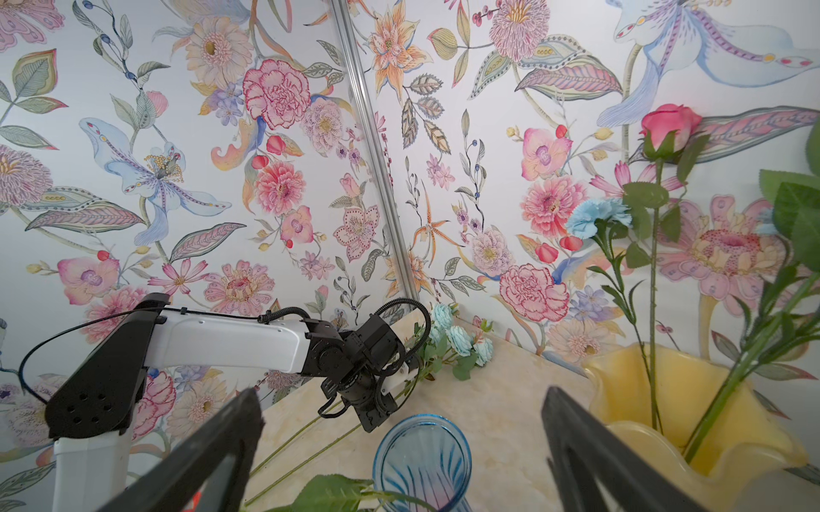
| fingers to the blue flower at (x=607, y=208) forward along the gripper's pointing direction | 0.274 meters |
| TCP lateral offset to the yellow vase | Right 0.264 meters |
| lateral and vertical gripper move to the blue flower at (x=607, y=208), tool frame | Right 0.253 meters, down 0.032 meters |
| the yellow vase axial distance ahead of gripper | 0.074 meters |
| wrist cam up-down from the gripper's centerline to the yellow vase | Down 0.143 meters |
